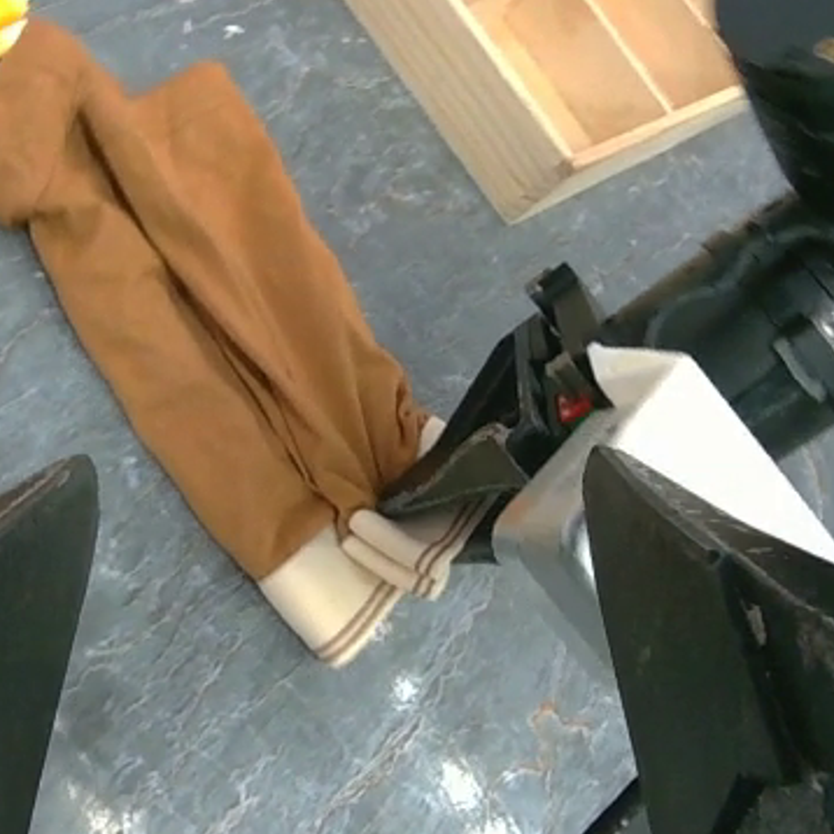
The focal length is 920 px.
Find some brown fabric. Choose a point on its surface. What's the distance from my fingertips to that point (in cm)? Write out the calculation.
Where the fingertips would meet: at (340, 479), depth: about 14.9 cm
Brown fabric: at (206, 297), depth: about 30.4 cm
Ahead = object depth - fingertip depth = 30.4 - 14.9 = 15.5 cm
Right of the fingertips: about -4.6 cm
Down from the fingertips: about -4.1 cm
Total distance = sqrt(ahead^2 + right^2 + down^2) = sqrt(15.5^2 + (-4.6)^2 + (-4.1)^2) = 16.7 cm
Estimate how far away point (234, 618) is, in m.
0.285
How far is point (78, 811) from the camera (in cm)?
23.9
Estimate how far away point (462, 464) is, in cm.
26.0
